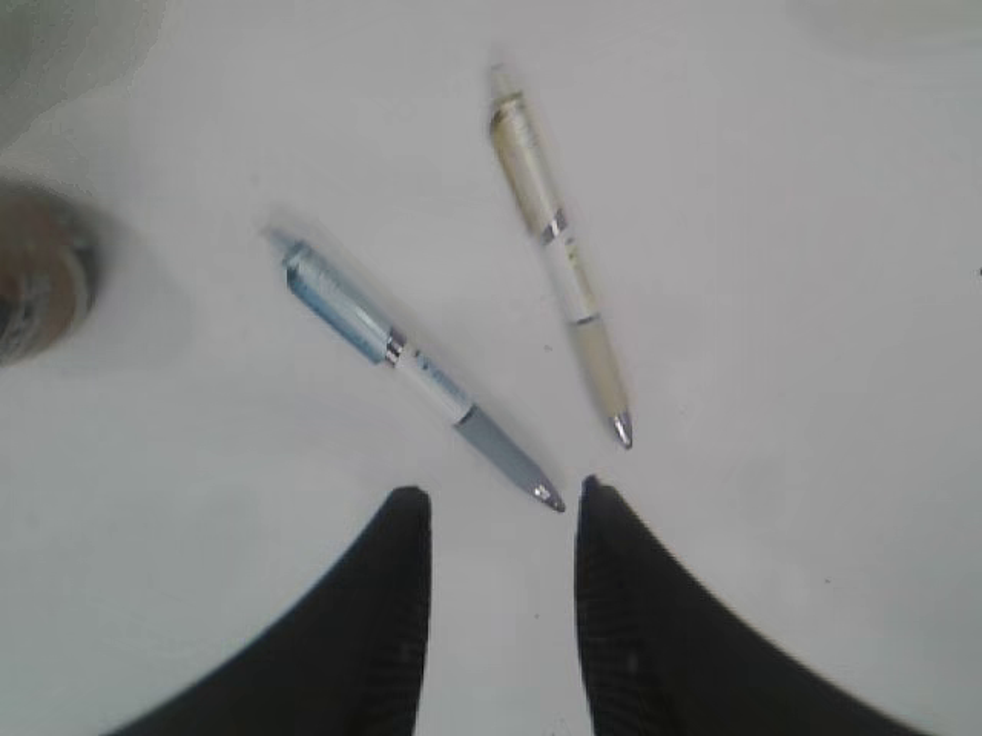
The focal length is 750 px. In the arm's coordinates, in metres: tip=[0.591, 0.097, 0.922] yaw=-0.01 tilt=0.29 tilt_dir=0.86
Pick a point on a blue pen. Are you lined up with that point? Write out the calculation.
Blue pen: pixel (415, 370)
Spot straight below the gripper: (419, 367)
Offset right in the image ≈ -0.001 m
Offset up in the image ≈ -0.001 m
Image right, in the arm's axes = (cos(yaw), sin(yaw)) = (cos(-0.01), sin(-0.01)) = (1.000, -0.010)
Image up, in the arm's axes = (-sin(yaw), cos(yaw)) = (0.010, 1.000)
Move = offset right * image right + offset up * image up = -0.001 * (1.000, -0.010) + (-0.001) * (0.010, 1.000) = (-0.001, -0.001) m
Goal = tip + move = (0.591, 0.097) + (-0.001, -0.001) = (0.590, 0.096) m
Length of the move = sqrt((-0.001)^2 + (-0.001)^2) = 0.001 m
Lined up (within 0.02 m)? 0.001 < 0.02, so yes
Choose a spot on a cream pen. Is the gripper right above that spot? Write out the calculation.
Cream pen: pixel (557, 255)
Spot straight below the gripper: (419, 367)
Offset right in the image ≈ 0.050 m
Offset up in the image ≈ 0.040 m
Image right, in the arm's axes = (cos(yaw), sin(yaw)) = (cos(-0.01), sin(-0.01)) = (1.000, -0.010)
Image up, in the arm's axes = (-sin(yaw), cos(yaw)) = (0.010, 1.000)
Move = offset right * image right + offset up * image up = 0.050 * (1.000, -0.010) + 0.040 * (0.010, 1.000) = (0.050, 0.040) m
Goal = tip + move = (0.591, 0.097) + (0.050, 0.040) = (0.641, 0.137) m
Length of the move = sqrt(0.050^2 + 0.040^2) = 0.064 m
Lined up (within 0.02 m)? 0.064 >= 0.02, so no
